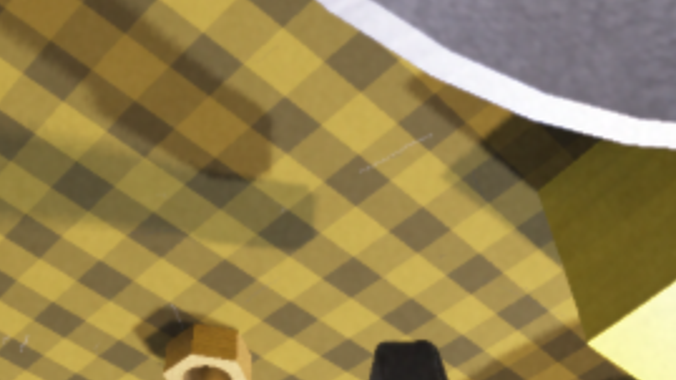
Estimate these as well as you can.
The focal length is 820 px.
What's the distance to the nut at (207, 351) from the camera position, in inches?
Approx. 6.4 in
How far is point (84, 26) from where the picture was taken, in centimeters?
Approx. 12.1 cm
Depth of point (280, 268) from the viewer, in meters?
Approx. 0.157 m
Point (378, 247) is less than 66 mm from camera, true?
No
